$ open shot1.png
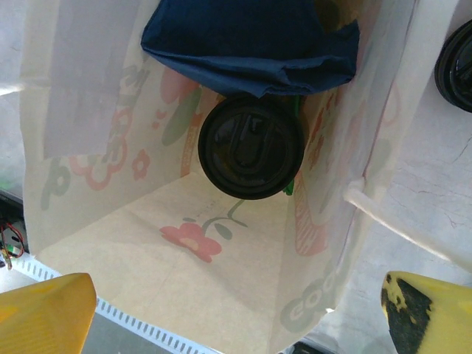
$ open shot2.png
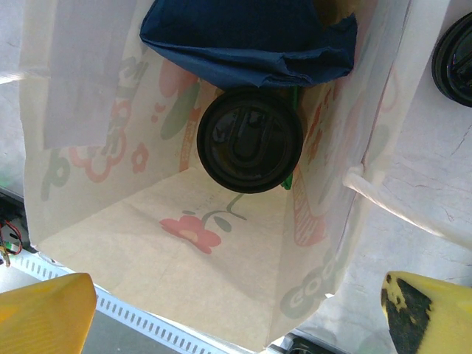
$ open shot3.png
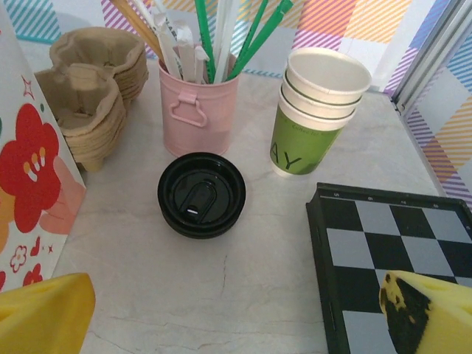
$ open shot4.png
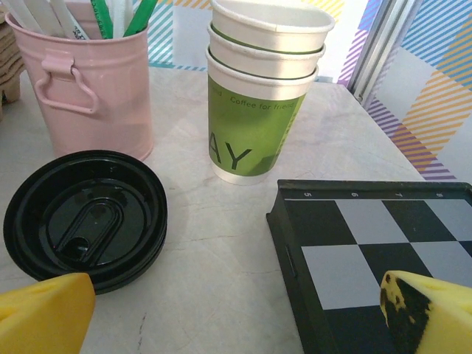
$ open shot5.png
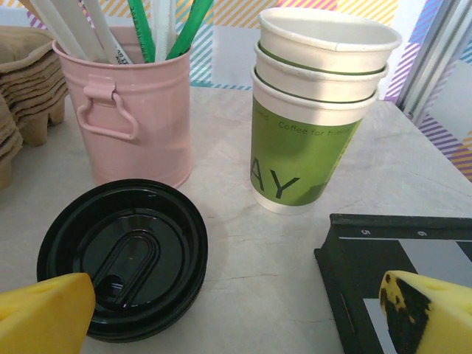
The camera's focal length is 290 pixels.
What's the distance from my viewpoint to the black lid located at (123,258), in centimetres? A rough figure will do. 17
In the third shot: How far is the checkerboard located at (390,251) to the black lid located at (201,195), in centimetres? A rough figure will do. 20
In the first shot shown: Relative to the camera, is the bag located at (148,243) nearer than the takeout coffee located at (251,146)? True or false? true
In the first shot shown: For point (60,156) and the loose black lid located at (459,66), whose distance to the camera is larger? loose black lid located at (459,66)
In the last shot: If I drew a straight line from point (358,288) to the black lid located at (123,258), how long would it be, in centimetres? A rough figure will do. 14
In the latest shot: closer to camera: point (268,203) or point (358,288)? point (358,288)
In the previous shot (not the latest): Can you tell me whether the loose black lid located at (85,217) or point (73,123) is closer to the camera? loose black lid located at (85,217)
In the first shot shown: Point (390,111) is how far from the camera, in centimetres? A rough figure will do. 9
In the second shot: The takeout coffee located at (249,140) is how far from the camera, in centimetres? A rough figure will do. 23
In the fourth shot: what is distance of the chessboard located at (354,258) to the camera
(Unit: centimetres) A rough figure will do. 18
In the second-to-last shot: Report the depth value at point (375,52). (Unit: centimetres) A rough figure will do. 48
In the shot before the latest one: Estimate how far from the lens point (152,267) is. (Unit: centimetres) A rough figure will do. 20
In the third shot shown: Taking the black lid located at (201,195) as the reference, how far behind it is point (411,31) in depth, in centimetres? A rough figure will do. 20
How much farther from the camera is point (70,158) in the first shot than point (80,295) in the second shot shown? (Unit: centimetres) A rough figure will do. 5
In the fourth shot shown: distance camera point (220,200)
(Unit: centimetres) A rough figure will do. 26
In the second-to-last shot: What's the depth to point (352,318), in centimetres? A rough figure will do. 15
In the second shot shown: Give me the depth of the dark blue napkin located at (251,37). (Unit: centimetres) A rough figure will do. 21
